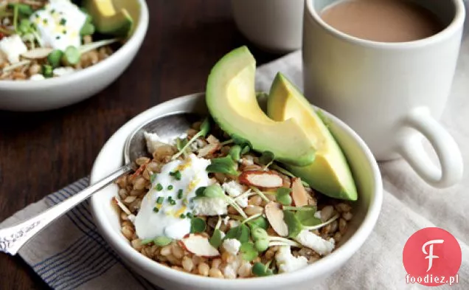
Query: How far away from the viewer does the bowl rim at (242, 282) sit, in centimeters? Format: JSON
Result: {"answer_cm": 45.0}
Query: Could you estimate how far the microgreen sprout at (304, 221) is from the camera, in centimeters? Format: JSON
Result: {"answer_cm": 49.2}
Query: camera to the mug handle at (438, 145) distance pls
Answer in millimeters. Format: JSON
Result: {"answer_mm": 521}
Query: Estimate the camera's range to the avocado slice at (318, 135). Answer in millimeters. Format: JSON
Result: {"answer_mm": 514}
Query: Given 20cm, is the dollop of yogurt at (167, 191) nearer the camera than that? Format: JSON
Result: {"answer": false}
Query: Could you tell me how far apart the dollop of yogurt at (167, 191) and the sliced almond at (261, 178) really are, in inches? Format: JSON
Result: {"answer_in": 1.8}
